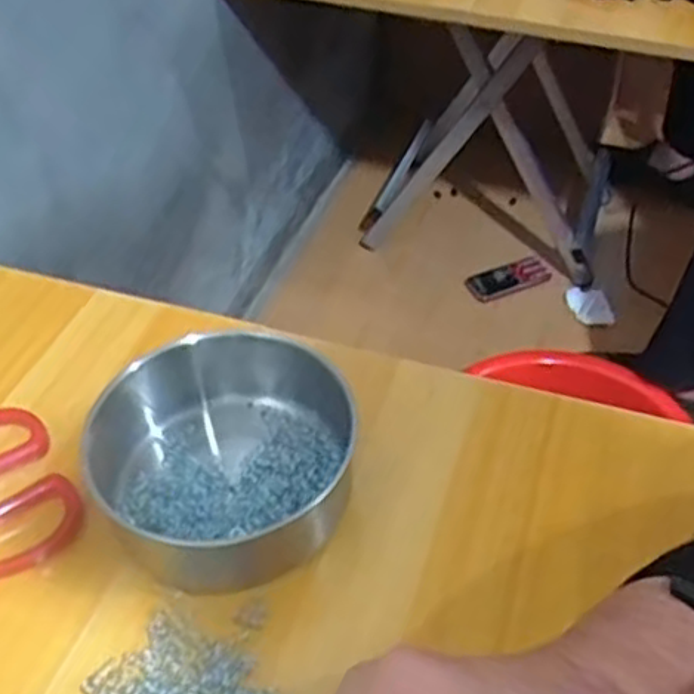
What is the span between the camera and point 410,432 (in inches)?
19.40

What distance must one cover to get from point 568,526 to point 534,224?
3.477 ft

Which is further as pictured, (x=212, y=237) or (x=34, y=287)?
(x=212, y=237)

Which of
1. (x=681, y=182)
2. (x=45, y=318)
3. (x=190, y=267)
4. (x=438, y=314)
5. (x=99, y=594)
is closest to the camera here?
(x=99, y=594)

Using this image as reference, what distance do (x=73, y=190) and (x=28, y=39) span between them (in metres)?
0.154

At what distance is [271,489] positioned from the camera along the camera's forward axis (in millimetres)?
462

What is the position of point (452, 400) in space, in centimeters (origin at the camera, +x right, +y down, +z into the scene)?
(6.2, 3.1, 50.5)

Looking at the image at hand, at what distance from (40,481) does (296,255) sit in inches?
40.45

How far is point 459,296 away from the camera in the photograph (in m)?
1.300

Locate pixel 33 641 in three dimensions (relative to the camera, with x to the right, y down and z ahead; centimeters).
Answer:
(-14.5, 13.6, 42.3)

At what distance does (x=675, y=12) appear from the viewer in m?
0.905

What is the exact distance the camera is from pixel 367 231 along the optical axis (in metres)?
1.438

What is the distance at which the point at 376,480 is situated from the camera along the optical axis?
479 mm

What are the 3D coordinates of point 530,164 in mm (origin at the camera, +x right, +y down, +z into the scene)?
(277, -274, 1269)

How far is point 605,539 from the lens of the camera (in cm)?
44.9

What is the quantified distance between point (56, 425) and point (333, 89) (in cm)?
114.6

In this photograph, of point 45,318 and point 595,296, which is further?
point 595,296

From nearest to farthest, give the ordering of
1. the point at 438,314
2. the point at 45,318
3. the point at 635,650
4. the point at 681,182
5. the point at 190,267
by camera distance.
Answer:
the point at 635,650, the point at 45,318, the point at 190,267, the point at 438,314, the point at 681,182

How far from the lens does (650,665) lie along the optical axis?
242 mm

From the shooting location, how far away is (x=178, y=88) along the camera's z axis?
38.25 inches

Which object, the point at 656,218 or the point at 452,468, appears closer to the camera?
the point at 452,468

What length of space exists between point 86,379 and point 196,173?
1.876 feet

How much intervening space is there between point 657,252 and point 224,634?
48.40 inches
